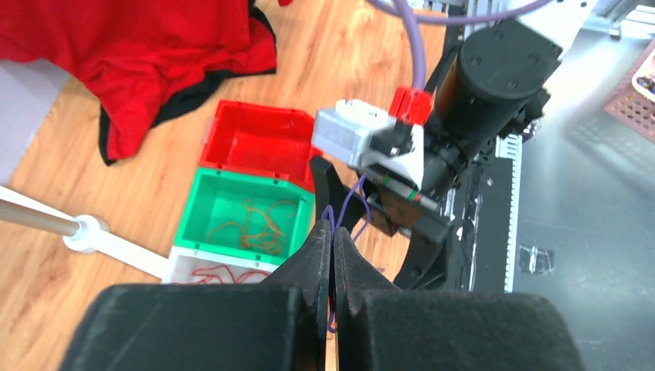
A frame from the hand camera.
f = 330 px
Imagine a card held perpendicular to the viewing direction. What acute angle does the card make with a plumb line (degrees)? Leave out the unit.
71
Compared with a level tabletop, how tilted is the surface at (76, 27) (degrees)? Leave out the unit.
87
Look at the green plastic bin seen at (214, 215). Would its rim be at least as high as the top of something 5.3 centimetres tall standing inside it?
yes
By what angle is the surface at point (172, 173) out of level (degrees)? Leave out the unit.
0
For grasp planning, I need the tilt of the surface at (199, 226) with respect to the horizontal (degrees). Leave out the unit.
88
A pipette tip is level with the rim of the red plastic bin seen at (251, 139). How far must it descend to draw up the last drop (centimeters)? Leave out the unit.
7.6
